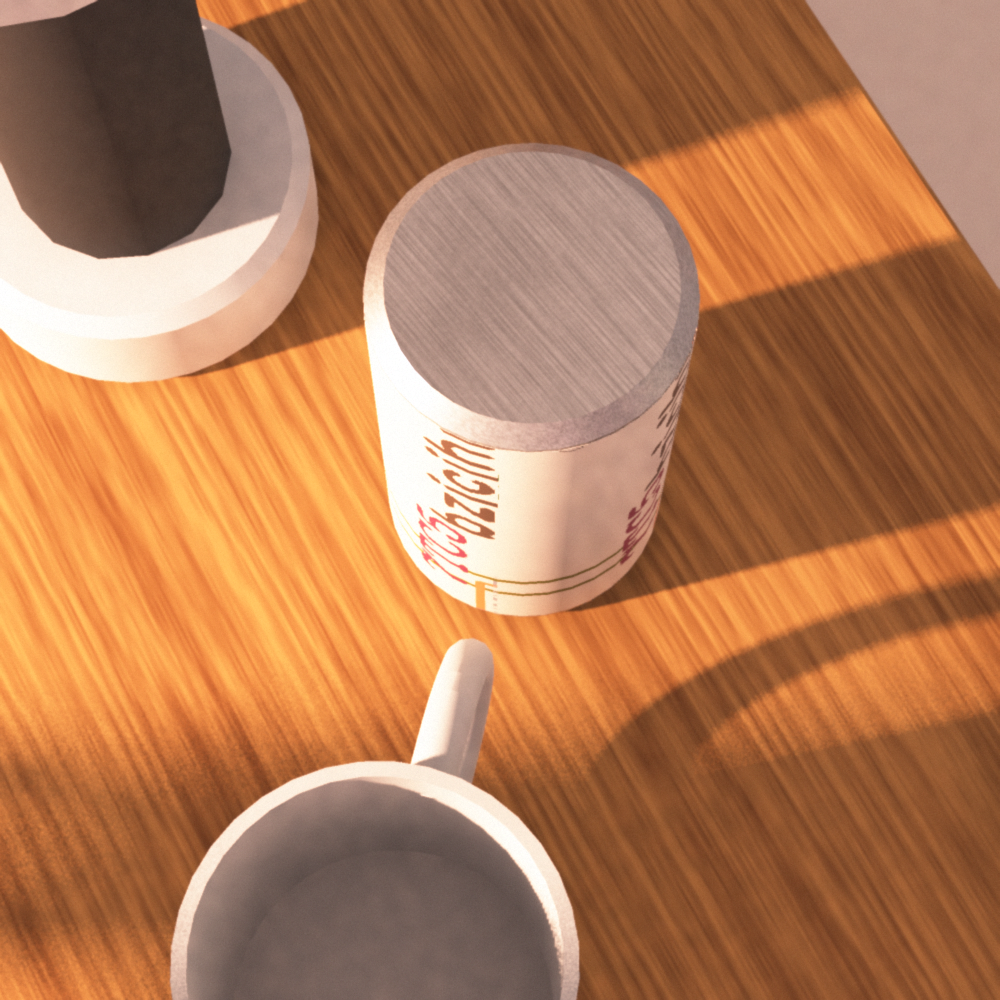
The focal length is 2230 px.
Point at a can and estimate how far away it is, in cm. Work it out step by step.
Position in the image: (528, 371)
Edge pixels: (368, 345), (678, 411)
Size in the image = sqrt((678 - 368)^2 + (411 - 345)^2) = 317 px
Real size: about 6.6 cm
Depth = focal length * real size / size in the image = 2230 * 6.6 / 317 = 46.4 cm
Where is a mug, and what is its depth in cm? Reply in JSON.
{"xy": [383, 880], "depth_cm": 51.3}
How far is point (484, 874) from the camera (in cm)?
50.9
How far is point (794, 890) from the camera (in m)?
0.52
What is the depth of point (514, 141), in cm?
58.0
